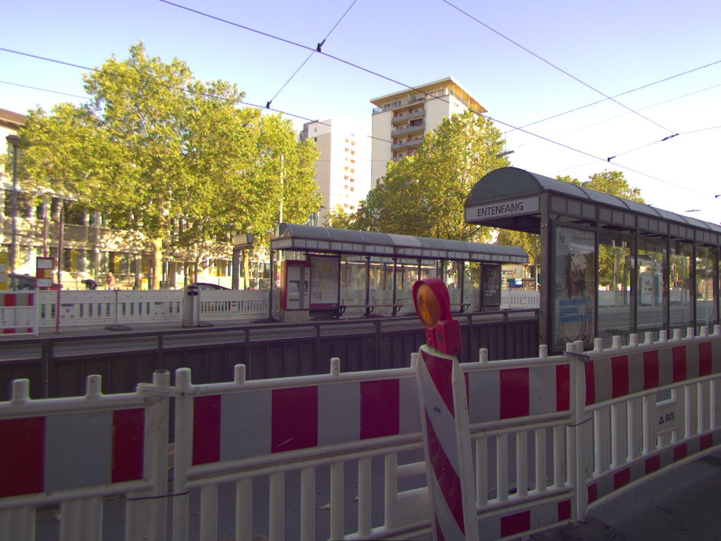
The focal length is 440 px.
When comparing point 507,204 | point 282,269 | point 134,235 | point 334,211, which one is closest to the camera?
point 507,204

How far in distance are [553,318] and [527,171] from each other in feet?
7.10

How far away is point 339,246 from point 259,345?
5.37m

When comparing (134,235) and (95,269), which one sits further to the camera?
(134,235)

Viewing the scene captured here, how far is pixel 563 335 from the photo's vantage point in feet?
21.8

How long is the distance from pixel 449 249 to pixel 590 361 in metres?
10.5

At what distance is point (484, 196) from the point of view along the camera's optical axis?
7275mm

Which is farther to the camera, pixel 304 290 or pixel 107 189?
pixel 107 189

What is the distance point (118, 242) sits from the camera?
39.8m

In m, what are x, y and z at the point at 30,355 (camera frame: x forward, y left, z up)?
(8.52, 6.15, -1.52)

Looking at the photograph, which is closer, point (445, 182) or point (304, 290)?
point (304, 290)

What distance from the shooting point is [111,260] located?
131ft

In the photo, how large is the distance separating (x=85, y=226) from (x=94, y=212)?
4.76 feet

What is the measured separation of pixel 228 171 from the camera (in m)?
36.3

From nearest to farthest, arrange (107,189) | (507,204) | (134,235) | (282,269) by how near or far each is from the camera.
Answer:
(507,204) < (282,269) < (107,189) < (134,235)

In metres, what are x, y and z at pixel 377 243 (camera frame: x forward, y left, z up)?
(15.27, -0.59, 0.88)

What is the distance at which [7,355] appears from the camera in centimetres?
837

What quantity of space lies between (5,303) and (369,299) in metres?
11.0

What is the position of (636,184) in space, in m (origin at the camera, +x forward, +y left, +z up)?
(65.66, -41.71, 12.50)

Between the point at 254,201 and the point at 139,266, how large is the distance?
21.3 metres

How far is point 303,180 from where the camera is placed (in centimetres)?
4117

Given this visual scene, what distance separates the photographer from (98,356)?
27.5 ft

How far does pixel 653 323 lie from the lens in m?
3.11
